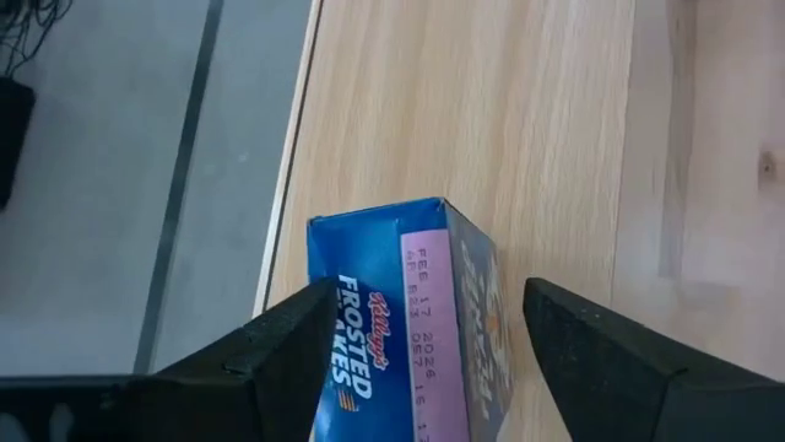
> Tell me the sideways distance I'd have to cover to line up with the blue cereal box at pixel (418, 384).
Left by 0.4 cm
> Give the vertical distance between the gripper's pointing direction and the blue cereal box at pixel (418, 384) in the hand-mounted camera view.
Down by 1.6 cm
